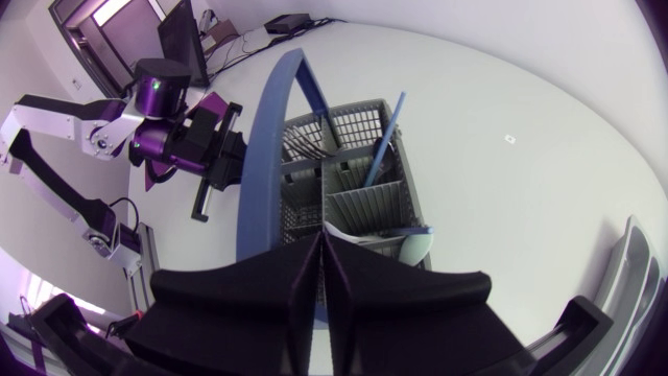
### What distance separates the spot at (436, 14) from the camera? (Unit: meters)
0.480

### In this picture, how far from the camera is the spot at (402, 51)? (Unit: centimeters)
52.5

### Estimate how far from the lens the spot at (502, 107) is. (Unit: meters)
0.333

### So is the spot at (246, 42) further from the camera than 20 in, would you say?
yes

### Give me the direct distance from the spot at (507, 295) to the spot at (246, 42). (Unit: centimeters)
132.4

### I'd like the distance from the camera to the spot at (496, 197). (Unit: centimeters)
25.7

